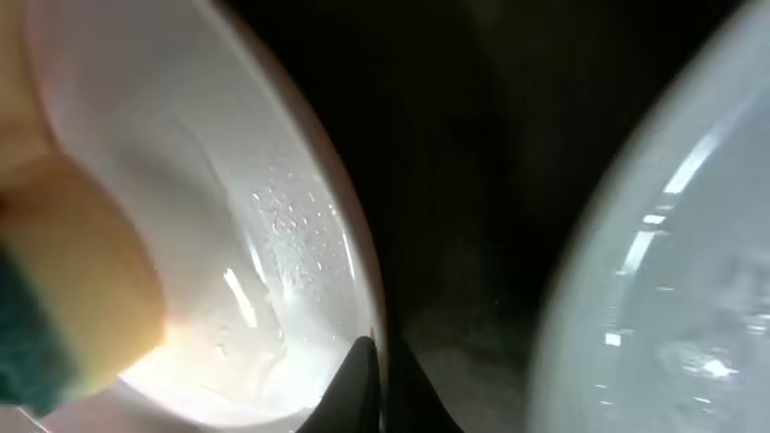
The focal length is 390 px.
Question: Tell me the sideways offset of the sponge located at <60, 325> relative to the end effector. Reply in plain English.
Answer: My estimate is 9.1 cm left.

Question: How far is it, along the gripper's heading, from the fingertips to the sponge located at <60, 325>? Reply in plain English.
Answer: About 1.5 cm.

